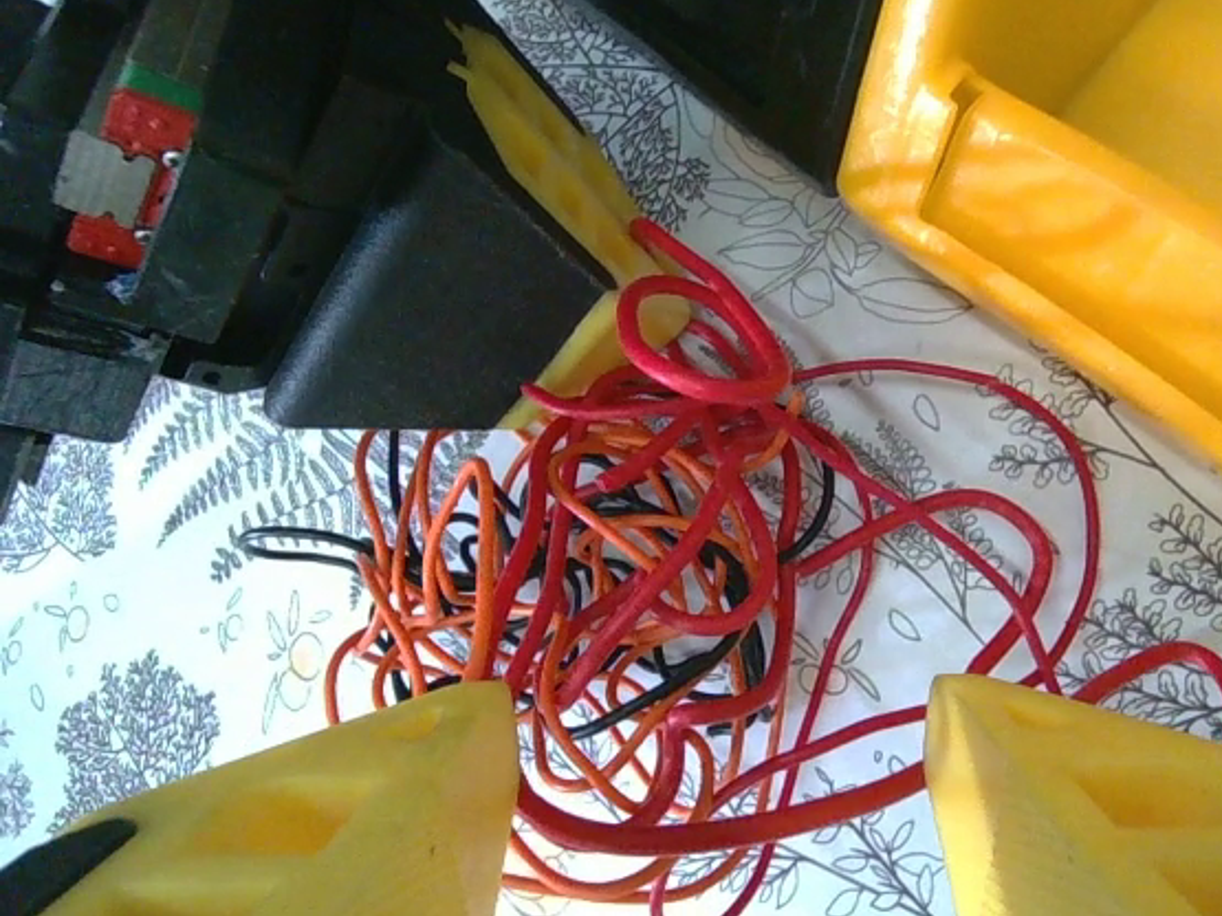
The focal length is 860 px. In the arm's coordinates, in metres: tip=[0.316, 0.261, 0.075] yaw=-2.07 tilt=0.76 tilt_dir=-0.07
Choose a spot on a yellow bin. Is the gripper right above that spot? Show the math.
Yellow bin: pixel (1132, 122)
Where the gripper would land: (849, 672)
Offset right in the image ≈ 0.055 m
Offset up in the image ≈ 0.088 m
Image right, in the arm's axes = (cos(yaw), sin(yaw)) = (cos(-2.07), sin(-2.07)) = (-0.479, -0.878)
Image up, in the arm's axes = (-sin(yaw), cos(yaw)) = (0.878, -0.479)
Move = offset right * image right + offset up * image up = 0.055 * (-0.479, -0.878) + 0.088 * (0.878, -0.479) = (0.051, -0.090) m
Target = tip + move = (0.316, 0.261) + (0.051, -0.090) = (0.367, 0.171) m
Distance to move = sqrt(0.051^2 + (-0.090)^2) = 0.103 m
Lined up (within 0.02 m)? 0.103 >= 0.02, so no
